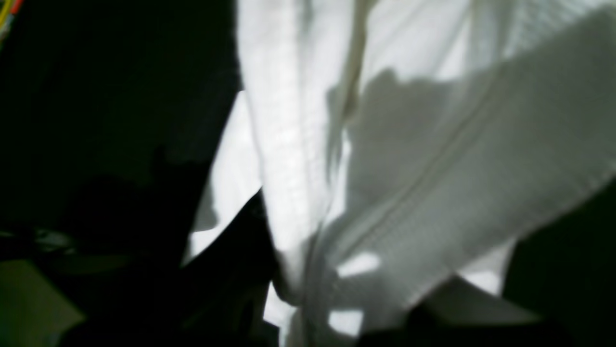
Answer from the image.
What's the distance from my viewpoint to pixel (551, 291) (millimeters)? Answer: Around 187 mm
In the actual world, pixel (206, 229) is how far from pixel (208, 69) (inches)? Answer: Around 6.3 in
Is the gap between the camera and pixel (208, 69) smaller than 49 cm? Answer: Yes
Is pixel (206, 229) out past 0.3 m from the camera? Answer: No
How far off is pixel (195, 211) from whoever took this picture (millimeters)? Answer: Around 250 mm
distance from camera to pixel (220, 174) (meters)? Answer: Around 0.248 m
